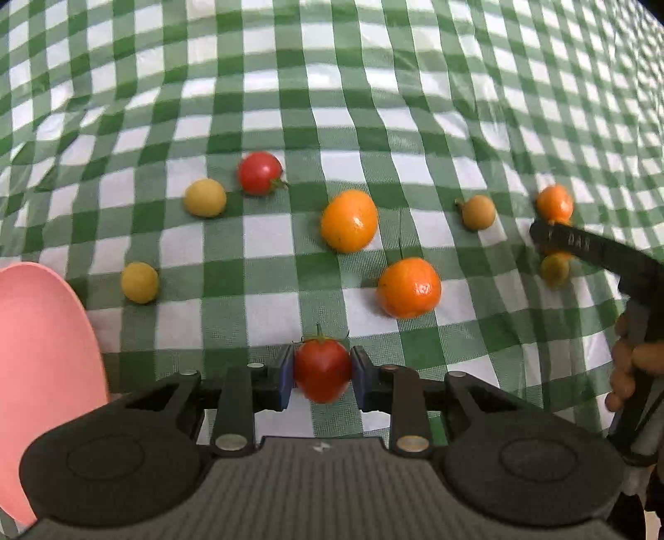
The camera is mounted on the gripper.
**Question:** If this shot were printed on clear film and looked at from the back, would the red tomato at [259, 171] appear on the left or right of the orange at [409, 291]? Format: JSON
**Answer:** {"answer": "right"}

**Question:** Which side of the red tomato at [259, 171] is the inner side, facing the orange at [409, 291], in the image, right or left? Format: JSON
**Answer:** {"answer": "right"}

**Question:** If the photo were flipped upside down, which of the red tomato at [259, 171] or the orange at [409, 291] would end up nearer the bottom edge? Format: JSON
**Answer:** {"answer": "the red tomato"}

